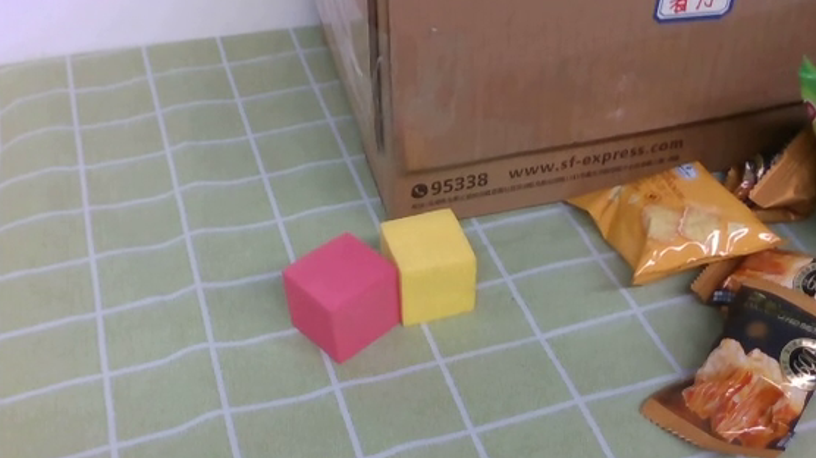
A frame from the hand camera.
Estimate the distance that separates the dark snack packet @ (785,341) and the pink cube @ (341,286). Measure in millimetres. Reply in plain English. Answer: Best guess: 190 millimeters.
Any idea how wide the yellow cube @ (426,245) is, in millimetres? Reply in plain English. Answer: Around 36 millimeters across.
